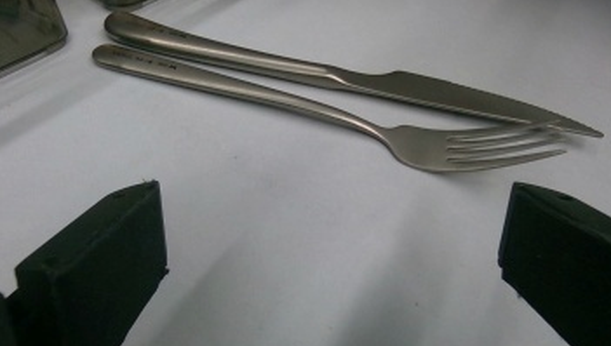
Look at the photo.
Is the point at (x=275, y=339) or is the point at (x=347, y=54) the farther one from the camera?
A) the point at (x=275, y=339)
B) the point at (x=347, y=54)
B
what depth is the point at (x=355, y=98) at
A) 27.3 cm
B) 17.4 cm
B
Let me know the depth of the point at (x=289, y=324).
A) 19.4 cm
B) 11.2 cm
B
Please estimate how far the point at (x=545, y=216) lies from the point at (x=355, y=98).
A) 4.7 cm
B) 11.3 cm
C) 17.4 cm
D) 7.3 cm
B
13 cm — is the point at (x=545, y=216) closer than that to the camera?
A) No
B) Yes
B
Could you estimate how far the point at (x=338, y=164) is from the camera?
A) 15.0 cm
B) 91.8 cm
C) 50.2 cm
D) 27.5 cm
A
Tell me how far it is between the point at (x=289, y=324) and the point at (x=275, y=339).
0.6 cm
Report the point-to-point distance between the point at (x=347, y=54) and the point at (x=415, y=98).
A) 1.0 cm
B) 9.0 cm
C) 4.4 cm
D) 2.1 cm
C
